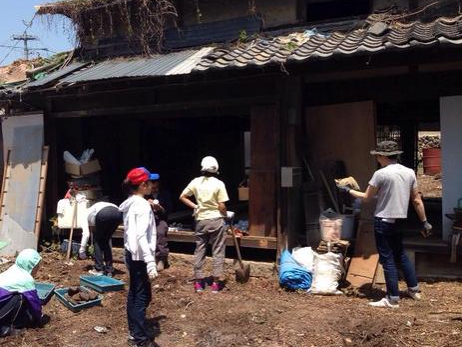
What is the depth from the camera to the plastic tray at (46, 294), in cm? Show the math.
Edges: (44, 281), (44, 305)
Real size parallel to the image plane ≈ 33.5 cm
Size in the image = 305 - 281 = 24 px
Focal length ≈ 510 px
Distance from the camera = focal length × real size / size in the image = 510 × 33.5 / 24 = 711.9 cm
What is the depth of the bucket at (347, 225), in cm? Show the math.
Edges: (348, 214), (347, 240)
Real size parallel to the image plane ≈ 39.5 cm
Size in the image = √((348 - 347)² + (240 - 214)²) = 26 px
Distance from the camera = focal length × real size / size in the image = 510 × 39.5 / 26 = 774.8 cm
